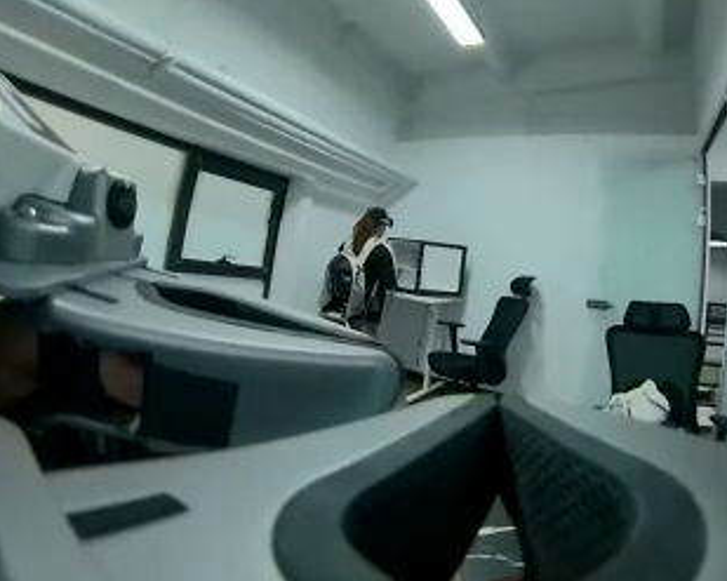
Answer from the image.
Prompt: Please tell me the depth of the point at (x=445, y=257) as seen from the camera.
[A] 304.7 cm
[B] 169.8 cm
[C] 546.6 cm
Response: A

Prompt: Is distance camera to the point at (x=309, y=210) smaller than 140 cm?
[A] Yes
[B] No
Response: B

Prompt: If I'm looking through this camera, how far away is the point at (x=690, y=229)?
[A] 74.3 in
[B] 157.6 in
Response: A

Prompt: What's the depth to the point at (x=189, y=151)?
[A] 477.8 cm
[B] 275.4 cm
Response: B

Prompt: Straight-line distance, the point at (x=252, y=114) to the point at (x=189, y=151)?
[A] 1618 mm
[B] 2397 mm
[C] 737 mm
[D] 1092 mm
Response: C

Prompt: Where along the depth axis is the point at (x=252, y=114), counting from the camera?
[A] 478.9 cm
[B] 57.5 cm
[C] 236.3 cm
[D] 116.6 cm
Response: C

